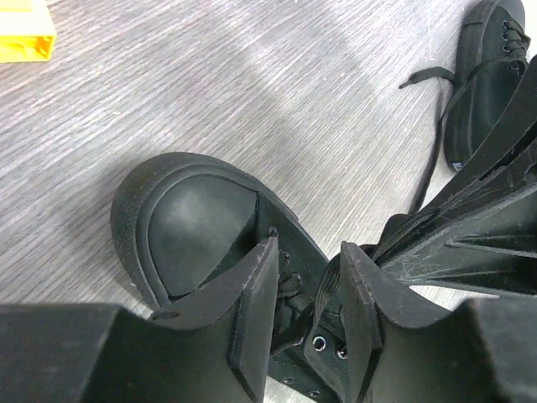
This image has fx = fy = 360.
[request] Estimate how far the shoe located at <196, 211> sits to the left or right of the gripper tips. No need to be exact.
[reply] left 50 millimeters
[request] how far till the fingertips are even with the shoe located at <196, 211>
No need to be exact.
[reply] 20 millimeters
